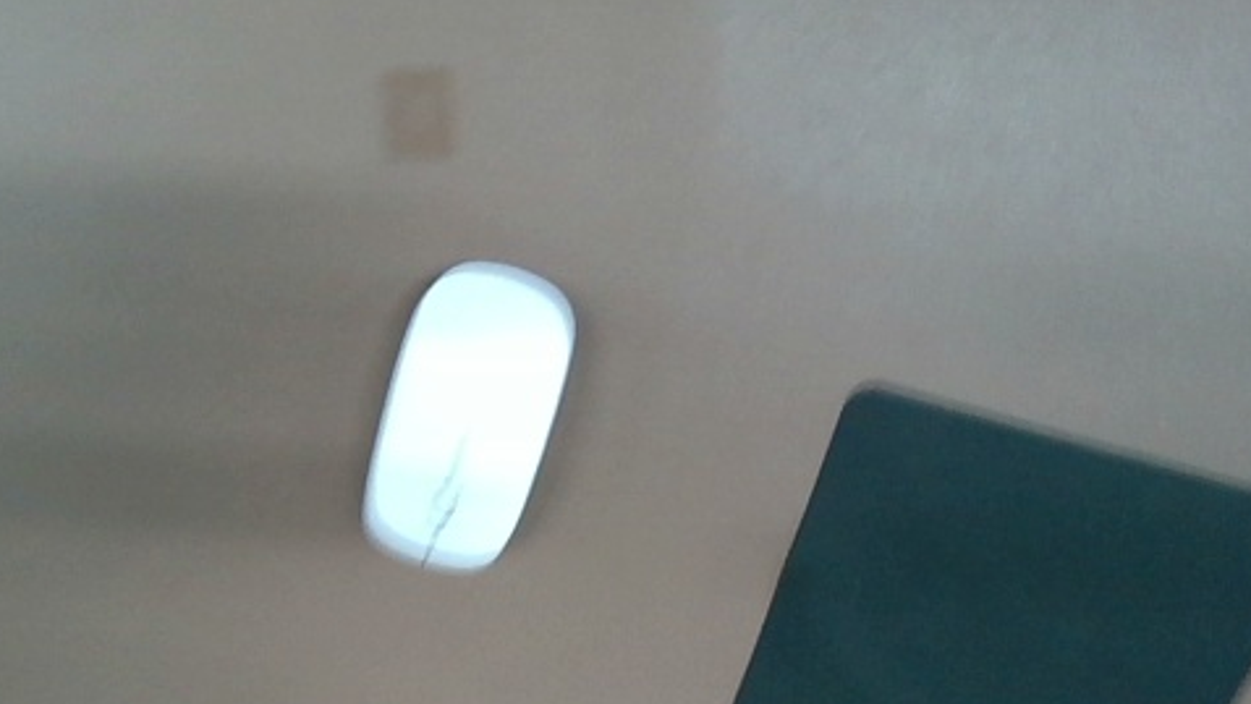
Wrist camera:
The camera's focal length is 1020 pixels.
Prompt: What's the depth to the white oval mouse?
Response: approx. 37 cm

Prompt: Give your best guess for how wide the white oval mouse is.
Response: approx. 6 cm

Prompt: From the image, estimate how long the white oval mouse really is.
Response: approx. 12 cm

